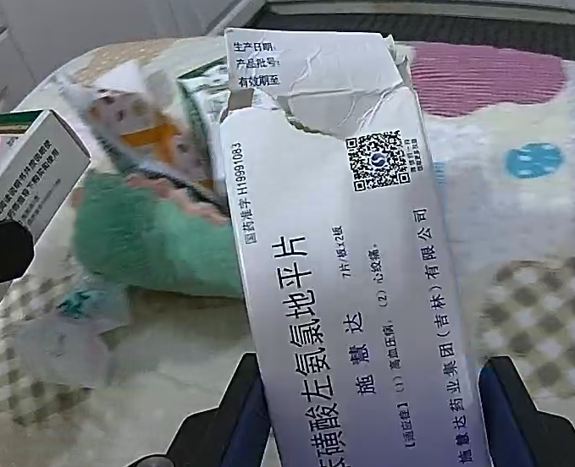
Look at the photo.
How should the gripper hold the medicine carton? Gently by its sides, without crushing it.
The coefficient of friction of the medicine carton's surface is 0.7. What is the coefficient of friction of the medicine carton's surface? The coefficient of friction of the carton's surface is 0.7.
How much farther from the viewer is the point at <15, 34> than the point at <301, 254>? 68.3 cm
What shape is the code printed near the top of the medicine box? The printed code is square.
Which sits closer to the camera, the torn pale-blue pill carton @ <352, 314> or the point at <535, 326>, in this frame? the torn pale-blue pill carton @ <352, 314>
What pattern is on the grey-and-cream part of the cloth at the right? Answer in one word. Checkered
